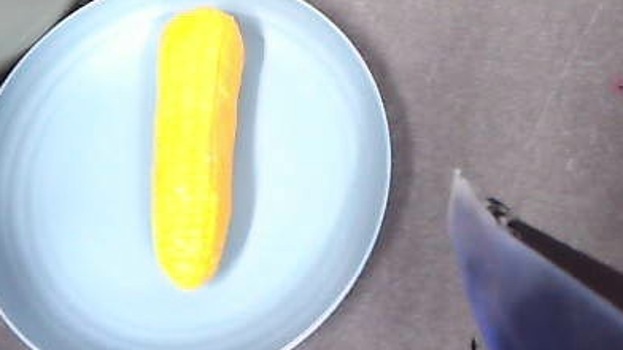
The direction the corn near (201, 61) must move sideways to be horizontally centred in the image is right.
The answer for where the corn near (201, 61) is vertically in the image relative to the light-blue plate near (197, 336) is up.
